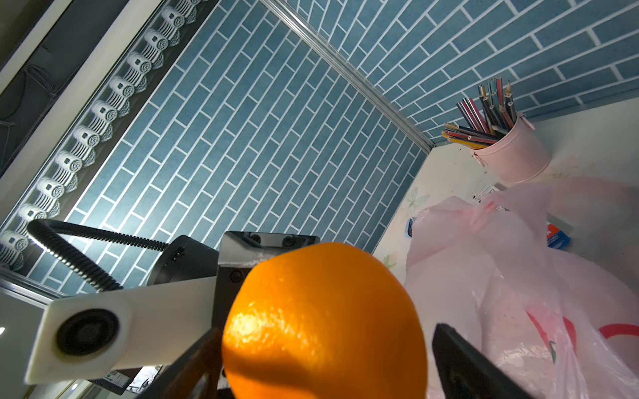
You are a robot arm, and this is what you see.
- Operator here: in the gripper camera, should I jog up or down to aim at the orange?
- Up
- distance from camera to the orange? Round it. Say it as you would aloud.
- Three inches
